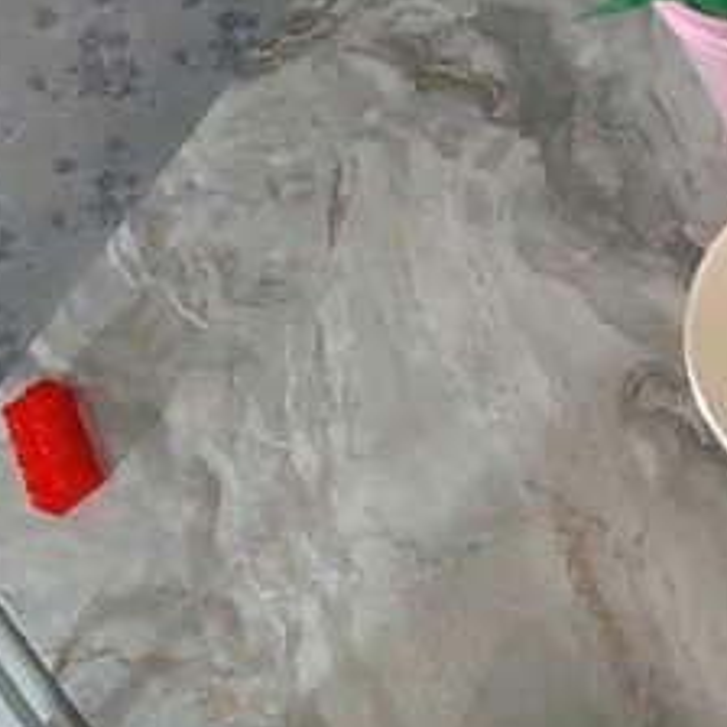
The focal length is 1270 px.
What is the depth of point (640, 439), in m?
0.502
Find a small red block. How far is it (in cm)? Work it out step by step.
Position in the image: (47, 433)
Endpoints: (31, 388), (74, 507)
Apparent span = √((74 − 31)² + (507 − 388)²) = 127 px
Real span ≈ 6.6 cm
Distance = focal length × real span ÷ apparent span = 1270 × 6.6 ÷ 127 = 66.0 cm
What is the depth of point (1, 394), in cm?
68.0
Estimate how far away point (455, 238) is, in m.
0.577
